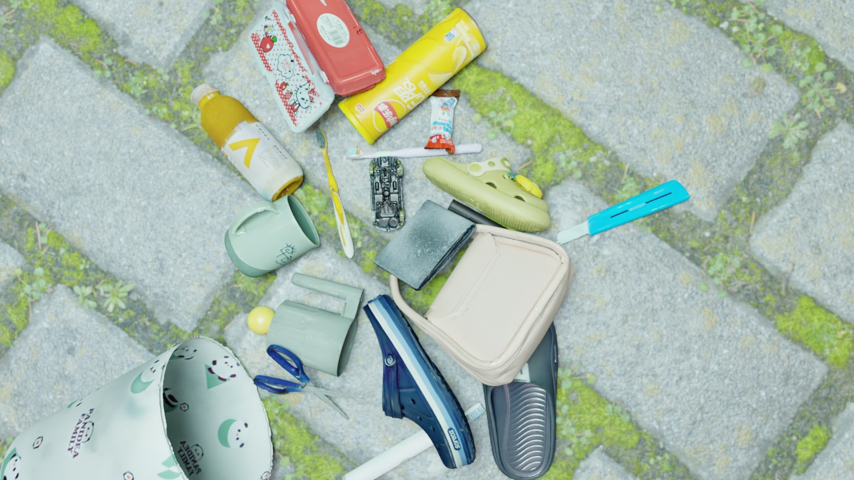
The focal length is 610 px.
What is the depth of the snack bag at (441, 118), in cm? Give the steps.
Opposite edges: (456, 89), (448, 154)
Actual size ~ 9.1 cm
Size in pixels = sqrt((456 - 448)**2 + (154 - 89)**2) = 65 px
Depth = focal length * actual size / size in pixels = 610 * 9.1 / 65 = 85.4 cm
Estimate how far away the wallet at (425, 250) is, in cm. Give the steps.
Opposite edges: (454, 212), (397, 278)
Actual size ~ 11.7 cm
Size in pixels = sqrt((454 - 397)**2 + (278 - 212)**2) = 87 px
Depth = focal length * actual size / size in pixels = 610 * 11.7 / 87 = 82.0 cm
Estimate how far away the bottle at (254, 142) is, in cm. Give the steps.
Opposite edges: (196, 87), (293, 192)
Actual size ~ 20.0 cm
Size in pixels = sqrt((293 - 196)**2 + (192 - 87)**2) = 143 px
Depth = focal length * actual size / size in pixels = 610 * 20.0 / 143 = 85.3 cm
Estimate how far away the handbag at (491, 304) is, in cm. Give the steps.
Opposite edges: (391, 274), (510, 382)
Actual size ~ 21.2 cm
Size in pixels = sqrt((510 - 391)**2 + (382 - 274)**2) = 161 px
Depth = focal length * actual size / size in pixels = 610 * 21.2 / 161 = 80.3 cm
